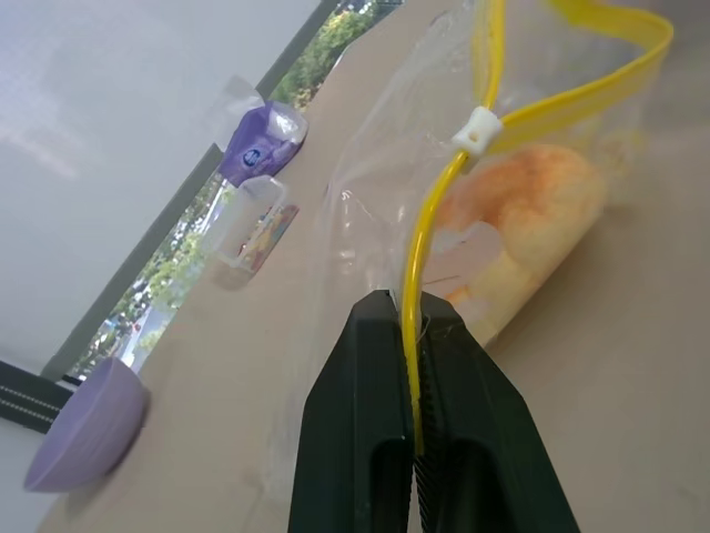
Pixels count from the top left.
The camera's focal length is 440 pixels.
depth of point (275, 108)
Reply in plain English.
Depth: 25.4 inches.
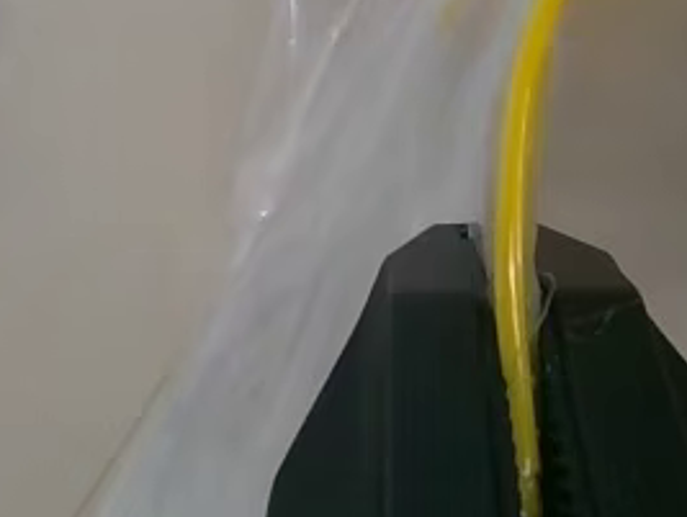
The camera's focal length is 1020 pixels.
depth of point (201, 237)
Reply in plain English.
Depth: 10.8 inches.
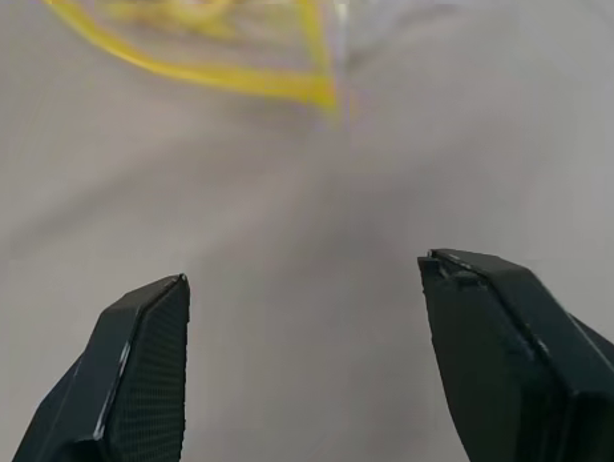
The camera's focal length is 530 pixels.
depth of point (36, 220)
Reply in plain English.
Depth: 5.8 inches.
